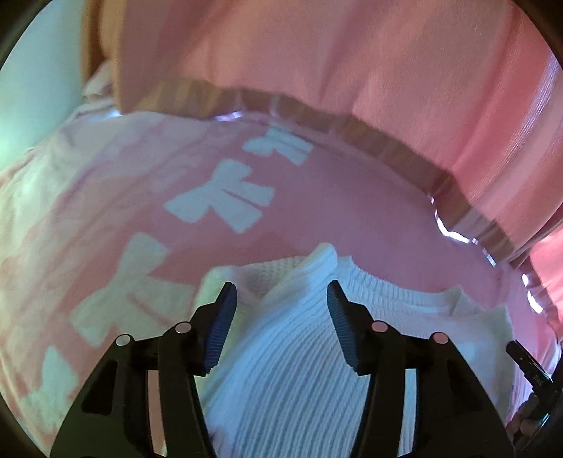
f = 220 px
Find the depth of point (x=283, y=277).
[A] 14.7 inches
[B] 3.1 inches
[C] 6.8 inches
[C]
Find the depth of point (x=234, y=335).
[A] 5.2 inches
[B] 3.4 inches
[A]
Find the depth of point (x=137, y=279).
[A] 5.5 inches
[B] 9.2 inches
[A]
Find the depth of point (x=418, y=322).
[A] 7.0 inches
[B] 13.7 inches
[A]
